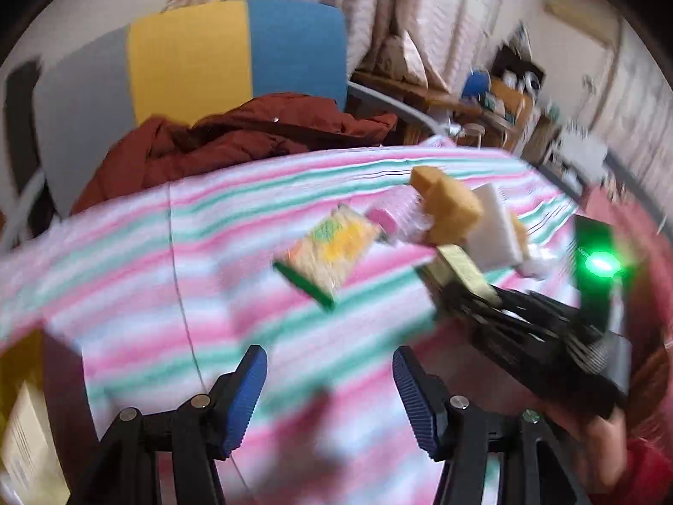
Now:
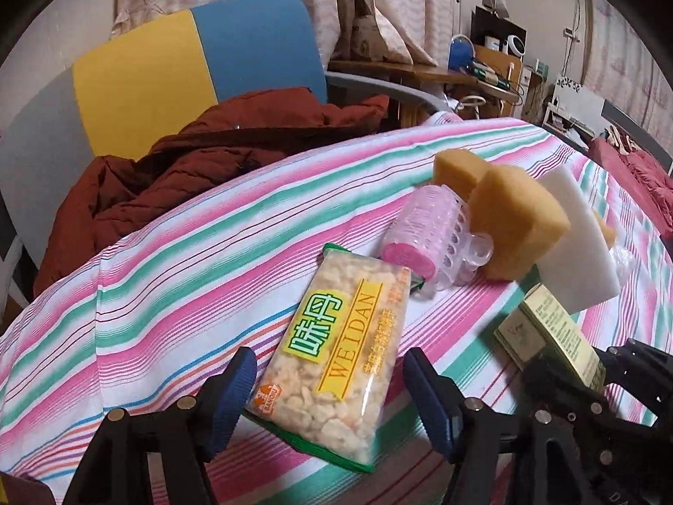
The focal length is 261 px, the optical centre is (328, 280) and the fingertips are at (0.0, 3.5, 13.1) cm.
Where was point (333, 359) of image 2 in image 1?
[330, 248]
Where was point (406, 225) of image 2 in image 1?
[383, 202]
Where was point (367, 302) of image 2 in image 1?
[354, 231]
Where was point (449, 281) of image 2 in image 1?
[405, 236]
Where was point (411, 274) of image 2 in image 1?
[381, 229]
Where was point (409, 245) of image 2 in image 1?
[384, 211]
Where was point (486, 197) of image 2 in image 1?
[434, 193]
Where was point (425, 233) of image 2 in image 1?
[393, 207]
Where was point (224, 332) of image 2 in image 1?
[273, 238]
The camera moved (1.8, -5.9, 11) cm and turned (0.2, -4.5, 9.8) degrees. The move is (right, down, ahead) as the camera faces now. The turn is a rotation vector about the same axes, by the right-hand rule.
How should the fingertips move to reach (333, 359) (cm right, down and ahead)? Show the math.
Same point in image 1: (330, 248)
Lens distortion: small
With the camera's turn undone = (330, 248) rotated by (-0.2, 4.5, -9.8) degrees = (345, 247)
Shift in y = 247 - 359 = -112 px
Pixels from centre = 247 - 280 = -33 px
Depth = (focal length · move down - pixels from centre · move ahead) / shift = (261 · (-5.9) - (-33) · 11) / (-112) = (-1539.9 - (-363)) / (-112) = -1176.9 / (-112) = 10.5 cm
Right of the camera = (x - centre x) · depth / focal length = (333 - 328) · 10.5 / 261 = 0.2 cm
Down from the camera = (y - centre y) · depth / focal length = (359 - 280) · 10.5 / 261 = 3.2 cm
From the fingertips = (right, down, depth) - fingertips = (0.2, 3.2, 10.5) - (0.0, 3.5, 13.1) = (0.2, -0.3, -2.6) cm
Is that point where the fingertips would close? yes
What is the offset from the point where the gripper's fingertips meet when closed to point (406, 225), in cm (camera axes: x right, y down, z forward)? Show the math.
Same point in image 1: (383, 202)
Lens distortion: too large to triangulate
Estimated depth ≈ 13.5 cm
Right of the camera ≈ 4.2 cm
Down from the camera ≈ -2.9 cm
From the fingertips = (right, down, depth) - fingertips = (4.2, -2.9, 13.5) - (0.0, 3.5, 13.1) = (4.2, -6.4, 0.4) cm
Is that point where the fingertips would close? no
